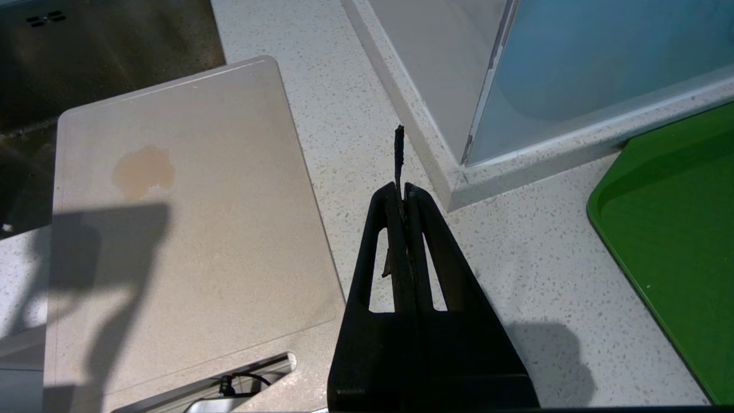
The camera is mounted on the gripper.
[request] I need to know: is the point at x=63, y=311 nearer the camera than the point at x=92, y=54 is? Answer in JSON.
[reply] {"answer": true}
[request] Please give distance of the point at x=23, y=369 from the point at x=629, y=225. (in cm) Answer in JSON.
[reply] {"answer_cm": 56.5}
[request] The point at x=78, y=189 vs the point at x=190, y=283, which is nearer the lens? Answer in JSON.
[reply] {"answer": "point at x=190, y=283"}
